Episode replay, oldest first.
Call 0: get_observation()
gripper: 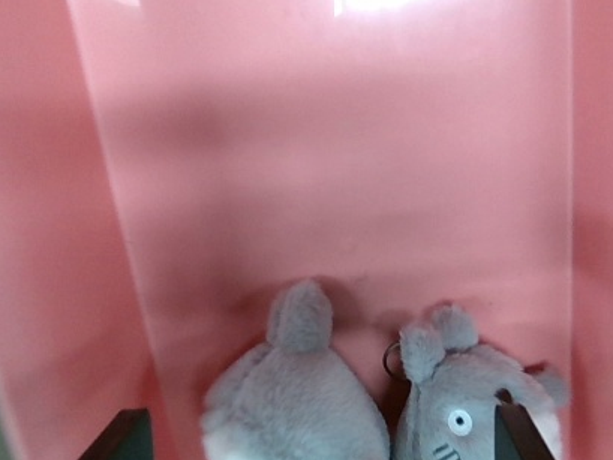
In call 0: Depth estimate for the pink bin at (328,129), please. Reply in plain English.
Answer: Along the camera's viewing axis, the pink bin at (328,129) is 263mm out.
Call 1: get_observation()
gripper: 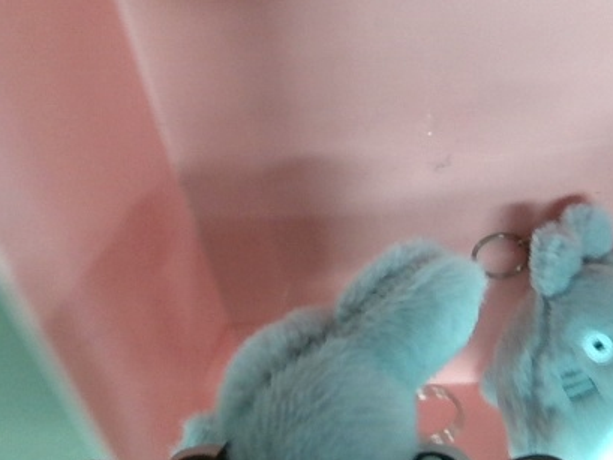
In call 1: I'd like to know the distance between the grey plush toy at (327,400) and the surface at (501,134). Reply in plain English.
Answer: The real-world distance between the grey plush toy at (327,400) and the surface at (501,134) is approximately 142mm.
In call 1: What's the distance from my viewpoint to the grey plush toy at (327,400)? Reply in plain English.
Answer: In camera coordinates, the grey plush toy at (327,400) has a depth of 123mm.
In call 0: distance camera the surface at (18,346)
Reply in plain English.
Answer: From the lens, the surface at (18,346) is about 225mm away.
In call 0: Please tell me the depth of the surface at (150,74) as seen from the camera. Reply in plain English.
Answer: The range from the camera to the surface at (150,74) is 264mm.
